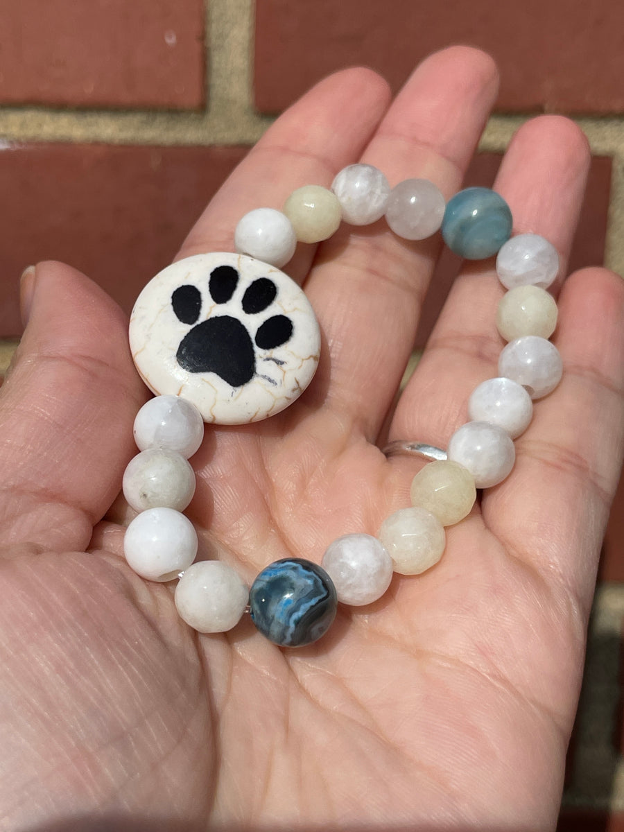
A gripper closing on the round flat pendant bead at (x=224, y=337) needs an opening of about 2.4 cm.
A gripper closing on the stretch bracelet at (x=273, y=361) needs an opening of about 6.4 cm.
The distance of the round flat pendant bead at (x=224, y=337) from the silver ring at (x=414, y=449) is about 2.9 cm.
